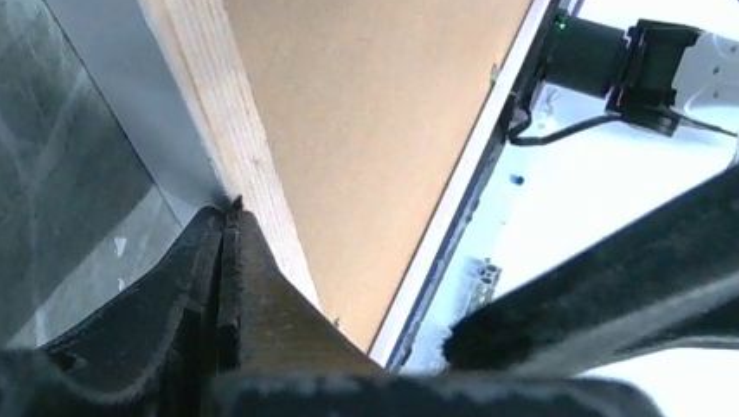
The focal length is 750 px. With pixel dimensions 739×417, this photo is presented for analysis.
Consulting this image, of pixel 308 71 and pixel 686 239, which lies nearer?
pixel 686 239

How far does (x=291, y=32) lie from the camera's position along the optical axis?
17.7cm

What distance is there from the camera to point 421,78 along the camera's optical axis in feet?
1.016

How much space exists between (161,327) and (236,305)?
11 mm

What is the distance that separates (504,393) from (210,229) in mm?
96

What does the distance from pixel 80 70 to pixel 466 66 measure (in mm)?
289

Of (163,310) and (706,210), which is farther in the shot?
(163,310)

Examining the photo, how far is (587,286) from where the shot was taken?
5.7 centimetres

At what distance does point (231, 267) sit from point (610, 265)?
6.3cm

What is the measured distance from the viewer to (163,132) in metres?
0.123

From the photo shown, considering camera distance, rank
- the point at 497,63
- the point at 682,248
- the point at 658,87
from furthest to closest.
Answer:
the point at 658,87, the point at 497,63, the point at 682,248

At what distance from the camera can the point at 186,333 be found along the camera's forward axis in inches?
3.36

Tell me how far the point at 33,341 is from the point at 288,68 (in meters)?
0.089

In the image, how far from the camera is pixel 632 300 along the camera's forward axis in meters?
0.057

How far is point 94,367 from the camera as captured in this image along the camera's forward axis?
0.071 m

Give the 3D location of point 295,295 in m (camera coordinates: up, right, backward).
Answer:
(-0.011, -0.010, -0.100)

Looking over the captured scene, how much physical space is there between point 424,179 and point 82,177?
0.275 m

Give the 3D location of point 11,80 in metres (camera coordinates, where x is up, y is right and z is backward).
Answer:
(0.018, -0.051, -0.100)

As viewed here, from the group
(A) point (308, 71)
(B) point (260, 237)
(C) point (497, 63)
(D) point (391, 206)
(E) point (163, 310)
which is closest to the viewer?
(E) point (163, 310)

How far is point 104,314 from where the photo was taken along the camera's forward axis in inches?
3.52

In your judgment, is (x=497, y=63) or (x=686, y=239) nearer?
(x=686, y=239)

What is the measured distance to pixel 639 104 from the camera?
0.648 meters

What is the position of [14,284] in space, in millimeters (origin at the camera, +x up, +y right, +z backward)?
(-13, -59, -119)
